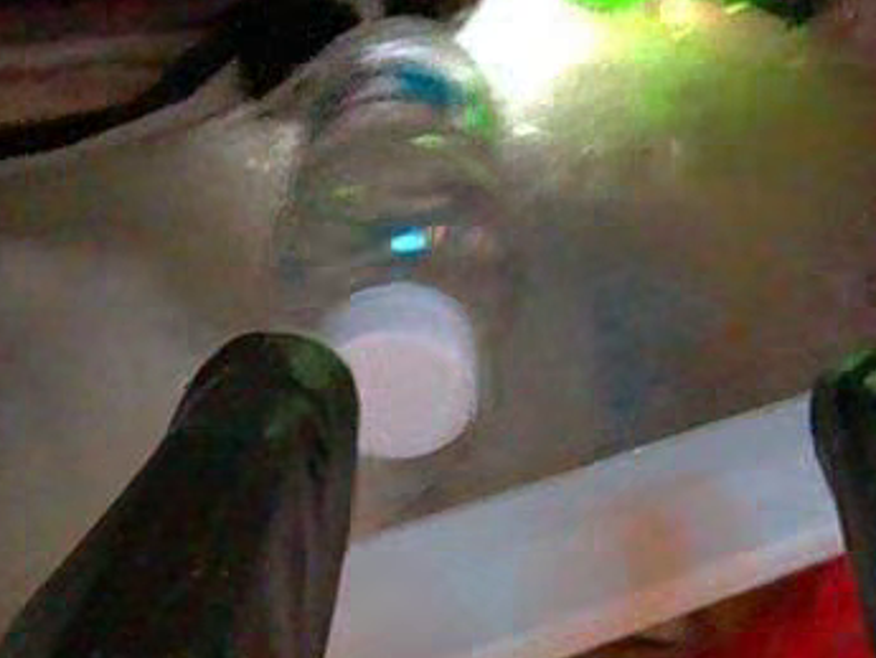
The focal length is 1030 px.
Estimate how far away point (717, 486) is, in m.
0.175
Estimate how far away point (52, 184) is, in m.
0.310
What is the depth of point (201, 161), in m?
0.321
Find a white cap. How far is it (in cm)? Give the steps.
Pixel: (402, 336)
Endpoints: (383, 286), (436, 451)
Span in pixels = sqrt((436 - 383)^2 + (451 - 286)^2) = 173 px
Physical span ≈ 3.0 cm
Distance from the camera = focal length * physical span / span in pixels = 1030 * 3.0 / 173 = 17.9 cm
